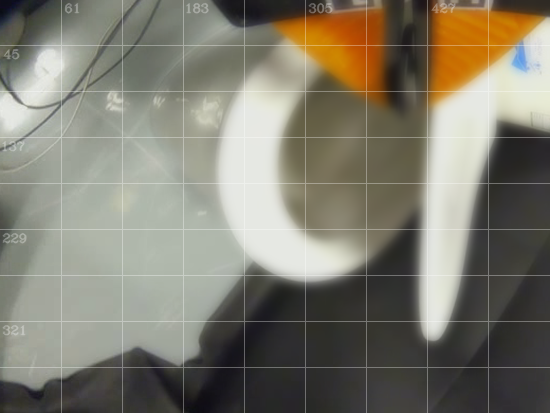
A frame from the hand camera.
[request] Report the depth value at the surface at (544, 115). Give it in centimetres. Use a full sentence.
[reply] Looking through the camera, the surface at (544, 115) is about 43.1 centimeters away.
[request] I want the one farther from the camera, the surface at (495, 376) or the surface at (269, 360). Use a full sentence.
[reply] Out of the surface at (495, 376) and the surface at (269, 360), the one further from the camera is the surface at (269, 360).
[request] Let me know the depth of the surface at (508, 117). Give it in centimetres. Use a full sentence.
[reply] From the look of it, the surface at (508, 117) is 49.9 centimeters from the camera.
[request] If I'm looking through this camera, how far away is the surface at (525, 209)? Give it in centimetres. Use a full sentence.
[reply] The picture puts the surface at (525, 209) at a depth of 60.9 centimeters.
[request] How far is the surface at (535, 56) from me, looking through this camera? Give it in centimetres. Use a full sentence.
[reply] Seen from the camera, the surface at (535, 56) lies at a depth of 36.2 centimeters.
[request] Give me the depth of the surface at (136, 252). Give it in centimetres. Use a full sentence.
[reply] The scene depth at the surface at (136, 252) is 70.8 centimeters.
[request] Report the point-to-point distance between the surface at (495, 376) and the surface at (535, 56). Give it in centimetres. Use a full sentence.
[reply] As the crow flies, the surface at (495, 376) to the surface at (535, 56) is 65.6 centimeters.
